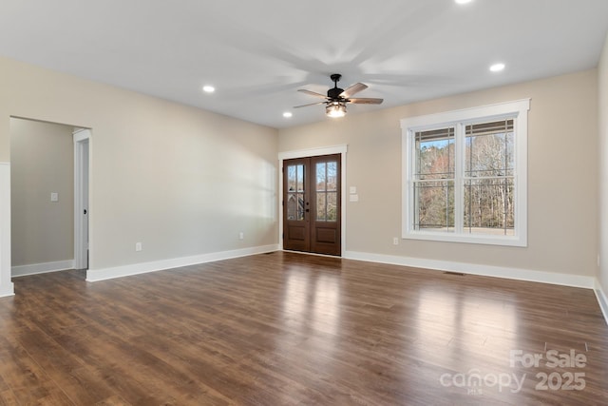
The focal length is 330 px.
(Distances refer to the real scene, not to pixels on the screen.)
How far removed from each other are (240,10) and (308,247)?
512 cm

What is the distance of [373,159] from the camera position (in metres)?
6.25

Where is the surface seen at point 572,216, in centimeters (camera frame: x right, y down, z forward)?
(357, 18, 440)

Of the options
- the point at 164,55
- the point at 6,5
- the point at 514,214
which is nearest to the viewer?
the point at 6,5

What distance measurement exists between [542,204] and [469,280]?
1.46m

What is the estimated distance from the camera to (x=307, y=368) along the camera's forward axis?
2.21m

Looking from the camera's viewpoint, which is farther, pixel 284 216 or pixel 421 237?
pixel 284 216

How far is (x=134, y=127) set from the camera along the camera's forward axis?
5148mm

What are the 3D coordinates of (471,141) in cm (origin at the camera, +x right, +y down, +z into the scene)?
(270, -99, 532)

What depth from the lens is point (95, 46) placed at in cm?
365

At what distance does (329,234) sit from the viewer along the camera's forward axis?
22.7 ft

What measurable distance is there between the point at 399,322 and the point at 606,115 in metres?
2.91

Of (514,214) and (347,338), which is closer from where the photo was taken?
(347,338)

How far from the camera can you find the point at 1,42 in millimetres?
3562

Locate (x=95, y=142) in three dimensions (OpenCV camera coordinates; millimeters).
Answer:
(-2984, -870, 4734)

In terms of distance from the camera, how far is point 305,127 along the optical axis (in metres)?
7.27

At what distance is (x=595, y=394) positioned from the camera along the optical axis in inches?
75.7

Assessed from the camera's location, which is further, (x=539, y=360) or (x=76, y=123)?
(x=76, y=123)

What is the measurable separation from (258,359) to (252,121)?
550cm

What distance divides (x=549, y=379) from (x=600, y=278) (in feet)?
8.05

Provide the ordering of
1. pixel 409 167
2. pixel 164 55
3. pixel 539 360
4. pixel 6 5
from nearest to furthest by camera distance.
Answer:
1. pixel 539 360
2. pixel 6 5
3. pixel 164 55
4. pixel 409 167

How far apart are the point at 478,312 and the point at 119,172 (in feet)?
16.6

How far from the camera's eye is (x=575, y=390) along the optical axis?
77.3 inches
